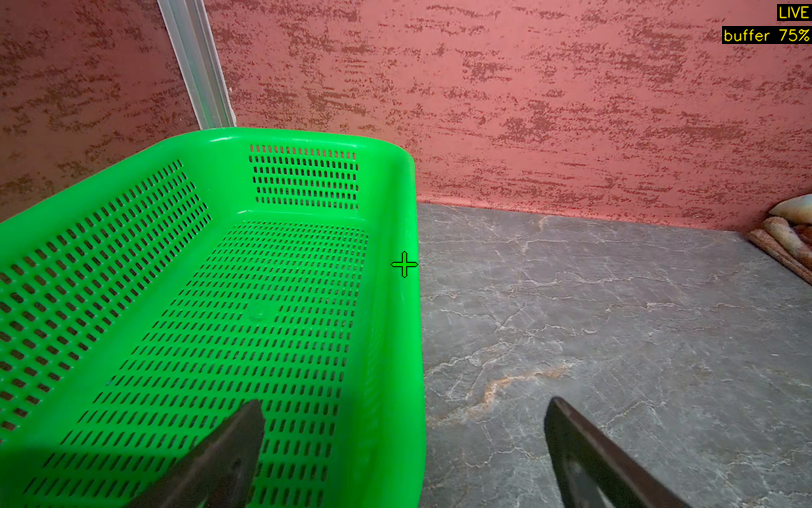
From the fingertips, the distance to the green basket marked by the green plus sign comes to 10 cm.
